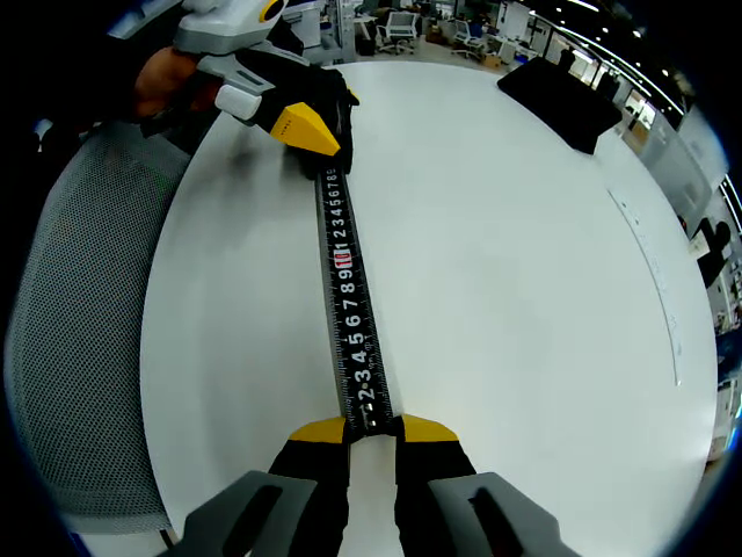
In camera coordinates, the tape measure has a depth of 5 inches.
The estimated width of the tape measure is 1 inch.
